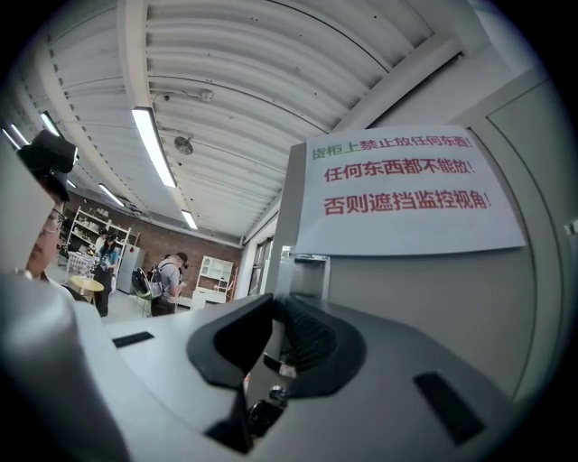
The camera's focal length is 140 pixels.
[request] Estimate, in the real 3D scene, the distance from pixel [239, 207] to pixel [209, 248]. Roughly is fine.
[reply] 2.5 metres
[request] What distance is pixel [209, 248] from the camera at? Roughly is fine.
[reply] 4.3 metres
[request] How far is it from pixel [184, 300] over to pixel [231, 252]? Roughly is fine.
[reply] 2.3 metres
[request] What depth would a depth sensor at the camera report for pixel [184, 300]? Roughly is fine.
[reply] 3.6 metres
[request] distance camera pixel [184, 226]
Roughly is fine.
[reply] 3.8 metres
[request] Need to know the nearer one: pixel [239, 207] or pixel [274, 301].
[reply] pixel [274, 301]
[request] How much distance separates the camera from pixel [355, 263]? Roughly is fine.
[reply] 0.1 metres
